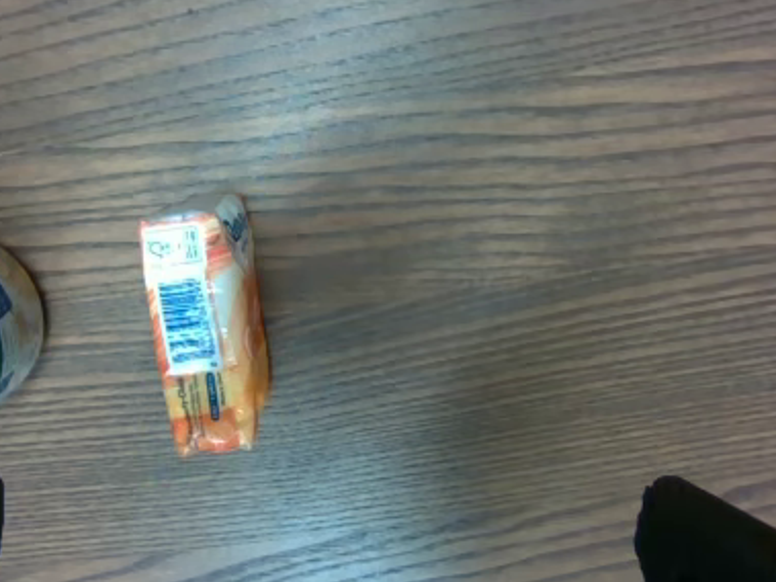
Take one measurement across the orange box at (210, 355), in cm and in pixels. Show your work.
Real size ≈ 7.5 cm
Edges: (190, 201), (224, 451)
Size in the image = sqrt((224 - 190)^2 + (451 - 201)^2) = 252 px
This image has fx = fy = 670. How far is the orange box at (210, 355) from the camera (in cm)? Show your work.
Depth = focal length * real size / size in the image = 670 * 7.5 / 252 = 19.9 cm
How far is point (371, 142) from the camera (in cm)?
23.8
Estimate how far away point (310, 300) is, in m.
0.25
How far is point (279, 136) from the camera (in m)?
0.24
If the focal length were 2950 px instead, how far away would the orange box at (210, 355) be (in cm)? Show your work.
Depth = focal length * real size / size in the image = 2950 * 7.5 / 252 = 87.8 cm
